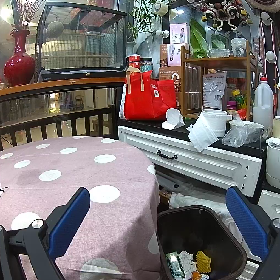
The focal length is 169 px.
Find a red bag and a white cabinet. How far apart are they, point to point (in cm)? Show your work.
Red bag: at (147, 98), depth ≈ 81.9 cm
White cabinet: at (208, 161), depth ≈ 60.9 cm
Offset across the image ≈ 37.6 cm
Depth offset = 81.9 - 60.9 = 21.0 cm
Distance = √(offset across the image² + depth offset²) = √(37.6² + 21.0²) = 43.1 cm
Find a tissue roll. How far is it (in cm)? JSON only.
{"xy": [210, 126], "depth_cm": 59.7}
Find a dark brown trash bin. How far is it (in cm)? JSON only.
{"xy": [236, 249], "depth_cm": 35.0}
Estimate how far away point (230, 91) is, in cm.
75.8
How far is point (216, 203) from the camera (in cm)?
63.1
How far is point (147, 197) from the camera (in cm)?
32.7
